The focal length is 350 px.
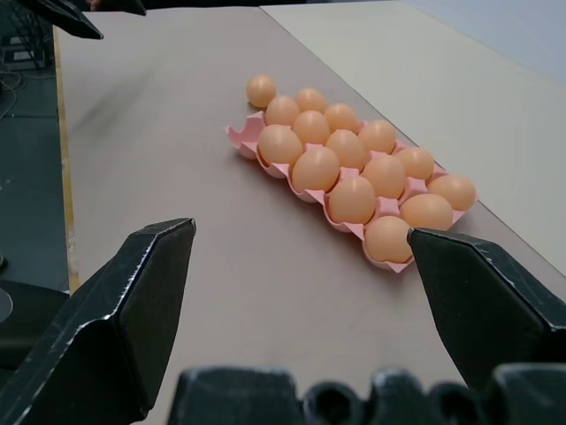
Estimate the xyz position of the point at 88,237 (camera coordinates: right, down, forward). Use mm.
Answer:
(-156, 22, 282)

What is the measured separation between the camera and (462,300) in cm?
7.6

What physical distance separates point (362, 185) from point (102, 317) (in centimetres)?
25.1

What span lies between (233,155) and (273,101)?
0.074 meters

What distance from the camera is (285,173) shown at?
1.023 feet

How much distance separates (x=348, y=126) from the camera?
1.212 ft

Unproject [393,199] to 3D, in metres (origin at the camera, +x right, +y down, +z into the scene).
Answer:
(0.102, -0.010, 0.310)

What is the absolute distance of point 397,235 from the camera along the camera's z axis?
0.842ft

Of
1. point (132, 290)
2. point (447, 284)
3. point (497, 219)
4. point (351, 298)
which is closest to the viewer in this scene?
point (132, 290)

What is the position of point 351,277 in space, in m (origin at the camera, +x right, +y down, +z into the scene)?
(0.057, 0.052, 0.272)

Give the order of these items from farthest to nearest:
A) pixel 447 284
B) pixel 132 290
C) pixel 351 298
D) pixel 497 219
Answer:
pixel 497 219, pixel 351 298, pixel 447 284, pixel 132 290

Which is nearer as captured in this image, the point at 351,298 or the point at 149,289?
the point at 149,289

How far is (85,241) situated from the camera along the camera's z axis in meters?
0.280

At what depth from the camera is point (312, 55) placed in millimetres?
588

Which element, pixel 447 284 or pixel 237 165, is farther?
pixel 237 165

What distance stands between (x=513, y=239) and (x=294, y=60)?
0.415 meters

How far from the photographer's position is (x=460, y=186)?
30.4 centimetres

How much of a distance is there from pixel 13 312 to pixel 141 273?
0.443 m

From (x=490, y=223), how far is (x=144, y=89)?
43.8 centimetres

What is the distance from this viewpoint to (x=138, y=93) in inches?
17.84

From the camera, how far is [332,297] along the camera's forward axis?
10.06 inches

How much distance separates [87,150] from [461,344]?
1.265ft
